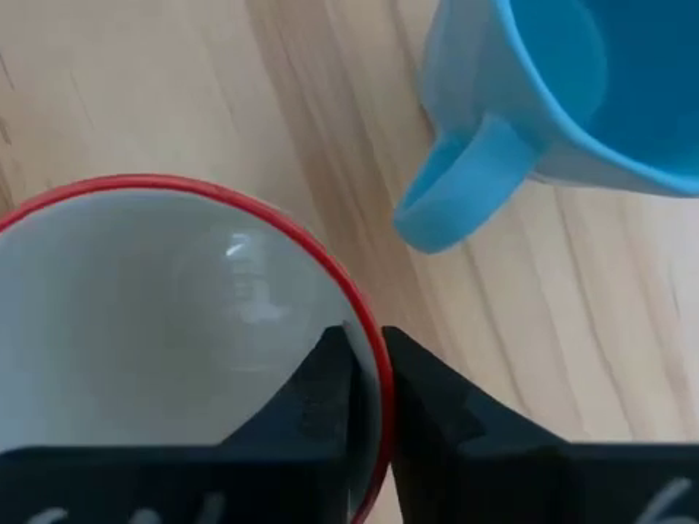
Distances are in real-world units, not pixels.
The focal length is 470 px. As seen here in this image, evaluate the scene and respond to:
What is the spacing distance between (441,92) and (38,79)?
145 millimetres

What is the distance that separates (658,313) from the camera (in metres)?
0.201

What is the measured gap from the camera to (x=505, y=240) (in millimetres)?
191

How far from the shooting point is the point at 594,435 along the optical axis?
206 millimetres

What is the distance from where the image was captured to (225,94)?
175 millimetres

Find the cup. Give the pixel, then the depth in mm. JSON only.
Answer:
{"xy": [225, 327], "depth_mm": 134}

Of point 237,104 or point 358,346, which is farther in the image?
point 237,104

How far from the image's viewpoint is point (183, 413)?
12.6 cm

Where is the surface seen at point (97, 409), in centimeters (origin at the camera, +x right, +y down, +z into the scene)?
(-6.3, 3.7, 11.4)

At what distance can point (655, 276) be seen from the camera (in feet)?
0.652

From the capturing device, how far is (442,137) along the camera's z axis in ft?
0.509

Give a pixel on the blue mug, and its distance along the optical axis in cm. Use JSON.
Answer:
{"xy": [590, 86], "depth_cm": 17.9}

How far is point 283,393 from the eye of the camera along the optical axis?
2.85 inches

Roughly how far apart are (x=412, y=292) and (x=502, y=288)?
3.7 centimetres

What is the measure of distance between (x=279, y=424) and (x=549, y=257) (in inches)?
6.30

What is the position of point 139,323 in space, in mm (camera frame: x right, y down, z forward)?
(-56, 16, 123)

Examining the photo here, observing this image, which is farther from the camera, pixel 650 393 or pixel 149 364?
pixel 650 393

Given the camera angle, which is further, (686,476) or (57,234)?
(57,234)

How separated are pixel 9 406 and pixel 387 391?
0.082 metres
